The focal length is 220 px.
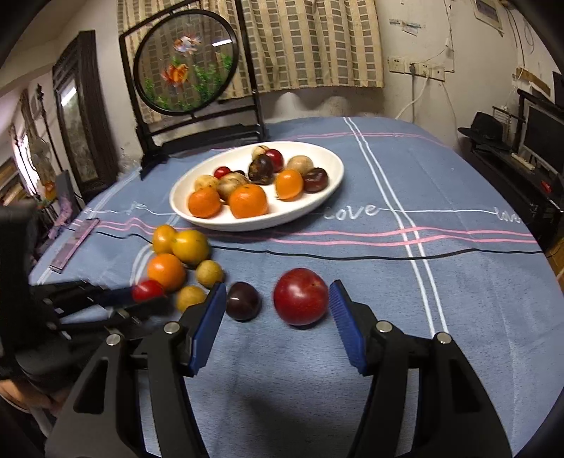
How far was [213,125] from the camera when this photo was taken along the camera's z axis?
1.11 meters

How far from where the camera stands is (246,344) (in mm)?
147

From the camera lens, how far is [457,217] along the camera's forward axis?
0.19 m

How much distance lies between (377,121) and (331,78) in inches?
18.11

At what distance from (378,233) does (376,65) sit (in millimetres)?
918

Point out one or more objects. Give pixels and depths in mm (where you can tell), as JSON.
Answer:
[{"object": "white plate", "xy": [254, 224], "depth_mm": 215}, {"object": "dark plum", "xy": [243, 300], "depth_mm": 158}, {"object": "tomato", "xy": [147, 289], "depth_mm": 159}, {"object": "thin black cable", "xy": [353, 258]}, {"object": "red plum", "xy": [301, 301], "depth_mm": 137}, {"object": "black stand", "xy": [187, 63], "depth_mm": 375}]

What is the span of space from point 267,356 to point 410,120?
120.7 centimetres

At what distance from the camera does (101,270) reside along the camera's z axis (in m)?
0.23

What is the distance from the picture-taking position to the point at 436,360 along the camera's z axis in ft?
0.16

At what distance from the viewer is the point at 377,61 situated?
65.5 cm

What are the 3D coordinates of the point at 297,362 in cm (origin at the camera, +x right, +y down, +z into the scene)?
(1.3, 9.2, 13.0)

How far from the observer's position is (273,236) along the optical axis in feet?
0.77

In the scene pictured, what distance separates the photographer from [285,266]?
199mm

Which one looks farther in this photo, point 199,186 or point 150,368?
point 199,186

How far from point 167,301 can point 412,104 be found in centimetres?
125.3

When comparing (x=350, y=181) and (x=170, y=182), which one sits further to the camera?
(x=170, y=182)

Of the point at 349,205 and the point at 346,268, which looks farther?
the point at 349,205

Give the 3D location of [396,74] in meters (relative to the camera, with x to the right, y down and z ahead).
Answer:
(0.589, -0.784, 0.758)
